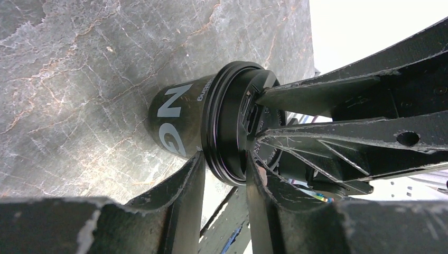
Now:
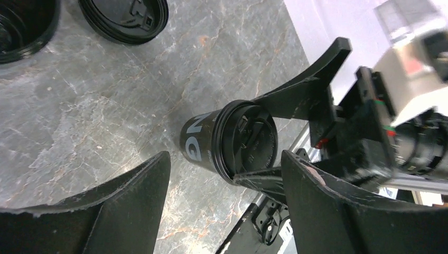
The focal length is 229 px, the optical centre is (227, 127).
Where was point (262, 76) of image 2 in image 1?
[278, 31]
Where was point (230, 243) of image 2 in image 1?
[227, 203]
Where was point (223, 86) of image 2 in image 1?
[247, 26]
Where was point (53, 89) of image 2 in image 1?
out of view
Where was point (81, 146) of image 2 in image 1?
[86, 38]
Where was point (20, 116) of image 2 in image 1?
out of view
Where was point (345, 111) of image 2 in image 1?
moved
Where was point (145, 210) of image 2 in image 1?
on the gripper
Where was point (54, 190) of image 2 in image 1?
[39, 94]
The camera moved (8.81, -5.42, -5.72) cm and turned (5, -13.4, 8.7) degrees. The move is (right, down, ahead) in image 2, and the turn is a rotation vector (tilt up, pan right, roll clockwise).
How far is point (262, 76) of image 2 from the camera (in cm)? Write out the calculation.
Same point in image 1: (278, 31)
Lens distortion: small
With the camera's turn undone = (278, 31) rotated by (-5, 13.4, -8.7) degrees = (320, 37)
Shift in x = 320 - 262 = 58 px
Pixels from centre = 320 - 227 = 93 px
Depth = (focal length · move right - pixels from centre · move ahead) / shift = (229 · 8.81 - 93 · (-5.72)) / 58 = (2017.49 - (-531.96)) / 58 = 2549.45 / 58 = 44.0 cm
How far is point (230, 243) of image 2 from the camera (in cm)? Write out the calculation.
Same point in image 1: (227, 203)
Lens distortion: small
With the camera's turn undone = (227, 203) rotated by (-5, 13.4, -8.7) degrees = (296, 224)
Shift in x = 296 - 230 = 66 px
Pixels from centre = 296 - 227 = 69 px
Depth = (focal length · move right - pixels from centre · move ahead) / shift = (229 · 8.81 - 69 · (-5.72)) / 66 = (2017.49 - (-394.68)) / 66 = 2412.17 / 66 = 36.5 cm
